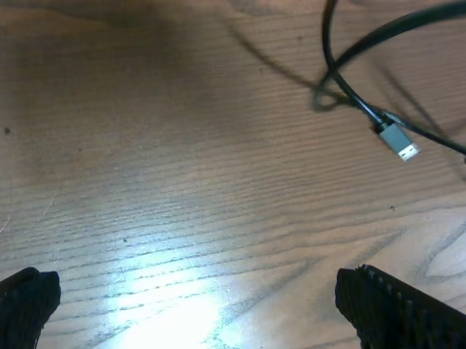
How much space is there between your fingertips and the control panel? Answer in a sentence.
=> I don't see the control panel anywhere in the frame.
lateral offset of the silver plug at [401, 145] from the gripper fingers? Tell me briefly.
=> Close to 16.3 cm right.
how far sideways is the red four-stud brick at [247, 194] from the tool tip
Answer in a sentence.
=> I don't see the red four-stud brick anywhere in the frame.
